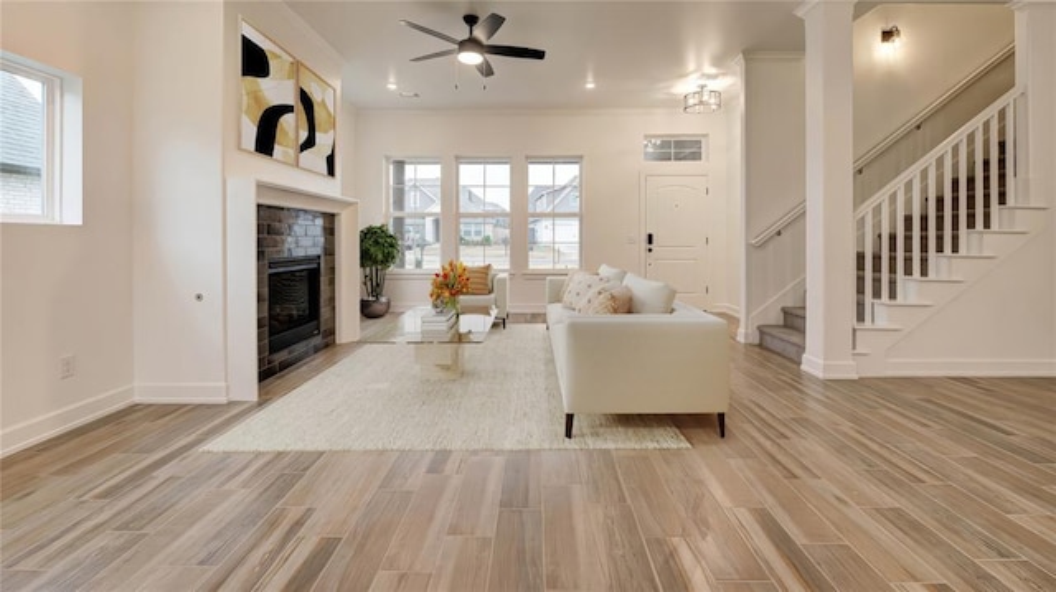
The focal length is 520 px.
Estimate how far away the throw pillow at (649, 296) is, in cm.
319.3
